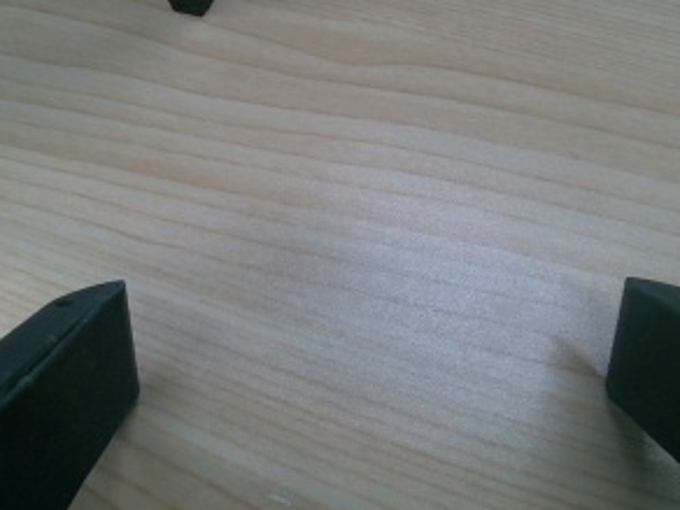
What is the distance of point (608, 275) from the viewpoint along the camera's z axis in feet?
0.357

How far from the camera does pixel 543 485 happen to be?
0.089 m

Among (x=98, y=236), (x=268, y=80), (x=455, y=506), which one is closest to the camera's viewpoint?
(x=455, y=506)

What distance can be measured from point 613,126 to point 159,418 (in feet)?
0.410

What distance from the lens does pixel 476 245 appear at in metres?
0.112

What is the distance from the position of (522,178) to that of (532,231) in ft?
0.048

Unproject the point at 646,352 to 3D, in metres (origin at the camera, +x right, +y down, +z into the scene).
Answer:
(0.046, 0.015, 0.077)

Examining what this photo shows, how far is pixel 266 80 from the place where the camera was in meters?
0.134

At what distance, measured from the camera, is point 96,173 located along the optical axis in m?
0.119

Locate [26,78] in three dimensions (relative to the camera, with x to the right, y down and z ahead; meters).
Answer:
(-0.084, -0.048, 0.133)

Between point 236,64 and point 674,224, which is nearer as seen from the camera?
point 674,224

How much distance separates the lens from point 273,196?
0.117 meters

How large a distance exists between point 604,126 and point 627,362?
72 millimetres

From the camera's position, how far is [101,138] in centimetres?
12.4

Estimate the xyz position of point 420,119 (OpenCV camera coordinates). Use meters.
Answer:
(0.020, -0.034, 0.129)

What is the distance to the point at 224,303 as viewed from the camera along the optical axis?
0.104 meters

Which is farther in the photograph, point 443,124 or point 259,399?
point 443,124

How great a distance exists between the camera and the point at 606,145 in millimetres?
126

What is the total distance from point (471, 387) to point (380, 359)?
0.018 metres

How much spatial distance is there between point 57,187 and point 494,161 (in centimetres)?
10.4

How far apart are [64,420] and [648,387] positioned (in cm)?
8.3

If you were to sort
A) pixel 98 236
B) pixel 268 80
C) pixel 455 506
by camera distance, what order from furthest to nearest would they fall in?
pixel 268 80 > pixel 98 236 > pixel 455 506
